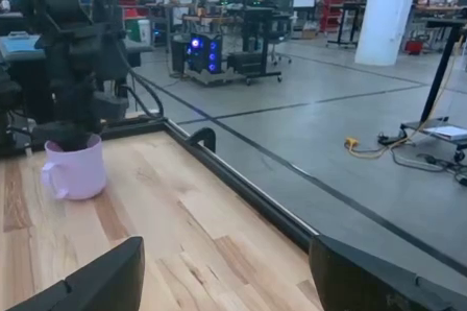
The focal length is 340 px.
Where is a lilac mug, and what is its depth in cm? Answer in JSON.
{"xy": [74, 171], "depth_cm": 53.1}
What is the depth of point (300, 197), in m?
2.19
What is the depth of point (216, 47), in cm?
446.1
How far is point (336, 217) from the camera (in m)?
2.02
